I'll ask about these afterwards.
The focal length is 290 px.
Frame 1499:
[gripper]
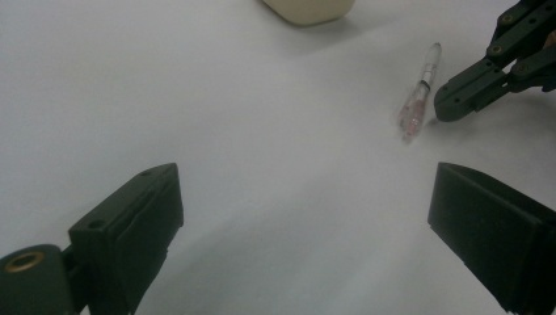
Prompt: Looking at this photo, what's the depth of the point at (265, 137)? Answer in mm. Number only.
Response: 170

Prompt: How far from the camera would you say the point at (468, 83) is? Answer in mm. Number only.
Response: 180

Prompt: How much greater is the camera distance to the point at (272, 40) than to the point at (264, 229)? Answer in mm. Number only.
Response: 97

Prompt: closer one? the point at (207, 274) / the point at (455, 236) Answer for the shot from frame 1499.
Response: point at (455, 236)

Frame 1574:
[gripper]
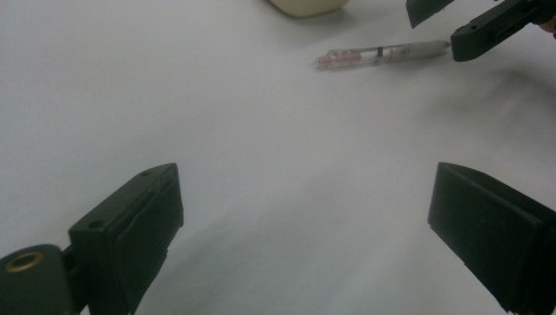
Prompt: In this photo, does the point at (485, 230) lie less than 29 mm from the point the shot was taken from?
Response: No

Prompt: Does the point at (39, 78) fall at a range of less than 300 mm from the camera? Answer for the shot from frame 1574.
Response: Yes

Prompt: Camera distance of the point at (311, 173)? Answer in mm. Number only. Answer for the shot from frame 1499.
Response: 160

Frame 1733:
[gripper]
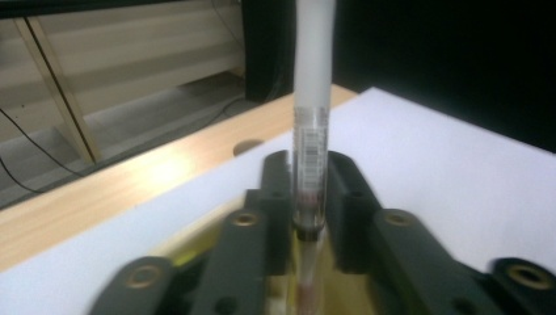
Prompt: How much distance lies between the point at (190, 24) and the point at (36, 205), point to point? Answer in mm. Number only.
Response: 1356

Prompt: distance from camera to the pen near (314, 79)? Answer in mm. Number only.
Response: 86

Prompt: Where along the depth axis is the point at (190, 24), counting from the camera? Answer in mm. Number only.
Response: 1420

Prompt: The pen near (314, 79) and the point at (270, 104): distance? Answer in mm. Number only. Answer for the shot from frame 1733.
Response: 393

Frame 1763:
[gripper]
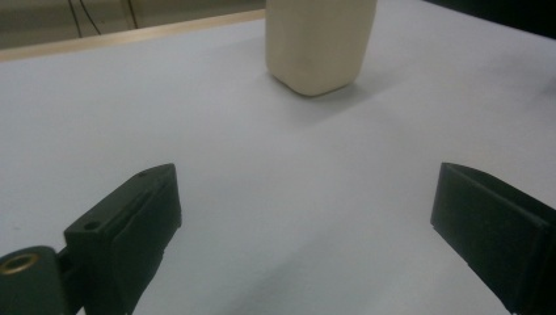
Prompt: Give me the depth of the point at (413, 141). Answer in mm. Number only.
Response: 240

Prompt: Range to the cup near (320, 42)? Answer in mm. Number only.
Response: 234

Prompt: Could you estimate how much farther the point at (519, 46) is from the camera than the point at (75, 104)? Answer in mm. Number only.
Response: 152

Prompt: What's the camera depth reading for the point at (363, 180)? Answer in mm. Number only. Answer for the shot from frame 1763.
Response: 205

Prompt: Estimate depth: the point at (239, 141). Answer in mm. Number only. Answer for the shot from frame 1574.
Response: 159

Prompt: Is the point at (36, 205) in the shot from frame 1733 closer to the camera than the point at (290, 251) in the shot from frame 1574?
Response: No

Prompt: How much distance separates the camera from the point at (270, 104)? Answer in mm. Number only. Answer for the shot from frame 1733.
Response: 474

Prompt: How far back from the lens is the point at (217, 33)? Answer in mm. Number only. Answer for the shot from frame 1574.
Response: 212

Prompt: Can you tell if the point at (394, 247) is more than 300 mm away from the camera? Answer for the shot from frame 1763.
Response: No

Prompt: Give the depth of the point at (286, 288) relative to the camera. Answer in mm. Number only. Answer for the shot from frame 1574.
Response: 119

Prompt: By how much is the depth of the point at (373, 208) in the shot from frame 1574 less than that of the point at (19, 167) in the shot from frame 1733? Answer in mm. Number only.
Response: 1099

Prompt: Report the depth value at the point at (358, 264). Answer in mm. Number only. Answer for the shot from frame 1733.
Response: 81

